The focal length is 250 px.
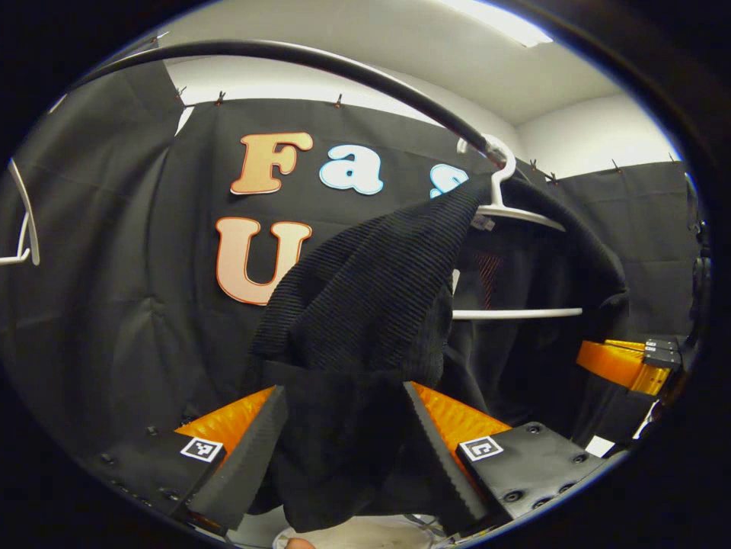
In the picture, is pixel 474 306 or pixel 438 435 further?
pixel 474 306

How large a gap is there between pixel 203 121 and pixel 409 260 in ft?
3.77

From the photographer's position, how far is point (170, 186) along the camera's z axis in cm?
61.9

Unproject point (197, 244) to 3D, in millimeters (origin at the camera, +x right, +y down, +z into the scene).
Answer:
(-573, -121, 689)

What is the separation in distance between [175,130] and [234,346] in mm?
1050

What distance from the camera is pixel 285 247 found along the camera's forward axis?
2.313 ft

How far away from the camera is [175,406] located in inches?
23.02

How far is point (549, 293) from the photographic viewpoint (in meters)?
0.20

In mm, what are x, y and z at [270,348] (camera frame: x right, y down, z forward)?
(-78, 71, 184)

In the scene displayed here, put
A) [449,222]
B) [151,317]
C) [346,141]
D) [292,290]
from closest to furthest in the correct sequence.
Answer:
[449,222] < [292,290] < [151,317] < [346,141]

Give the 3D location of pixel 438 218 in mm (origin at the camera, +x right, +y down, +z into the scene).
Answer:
(51, -44, 159)

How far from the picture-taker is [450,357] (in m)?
0.19

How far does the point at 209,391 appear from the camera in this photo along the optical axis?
735 mm

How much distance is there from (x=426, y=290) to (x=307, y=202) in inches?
26.89

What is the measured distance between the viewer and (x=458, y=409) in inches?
4.19

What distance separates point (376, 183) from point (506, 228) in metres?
0.67

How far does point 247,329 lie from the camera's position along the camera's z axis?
0.72 m

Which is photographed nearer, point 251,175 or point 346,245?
point 346,245

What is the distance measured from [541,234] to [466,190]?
0.329 feet

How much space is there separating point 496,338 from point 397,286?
136mm

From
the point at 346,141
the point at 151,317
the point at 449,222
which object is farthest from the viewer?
the point at 346,141

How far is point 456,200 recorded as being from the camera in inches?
6.50

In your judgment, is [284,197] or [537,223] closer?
[537,223]
